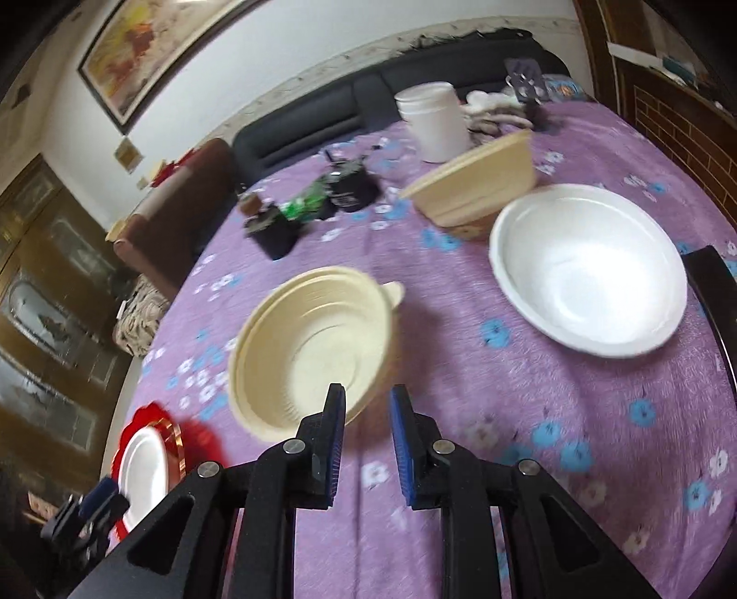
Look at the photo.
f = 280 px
Q: What distance separates the white bowl at pixel (585, 267) from the camera? Measure in inches. Just the number.
A: 7.0
Q: camera to the purple flowered tabletop at pixel (530, 415) longer than camera to the cream bowl at pixel (313, 346)? Yes or no?
A: No.
Q: Depth check: which is nearer the camera, point (366, 247) or point (409, 553)?
A: point (409, 553)
Q: In terms of distance from the camera, by what margin does point (194, 174) exceed point (289, 248)? Measure in inches. Just the number.
A: 35.0
Q: How far into the scene is point (328, 414), counting from the camera? Measure in inches. Just the number.
A: 3.9
Q: I want to know how far point (449, 289) is from the camera. Measure in inches. Just the number.
A: 8.8
Q: Measure the white bowl at pixel (585, 267) to point (328, 414), straight line. Measure in inches. Just the number.
A: 8.8
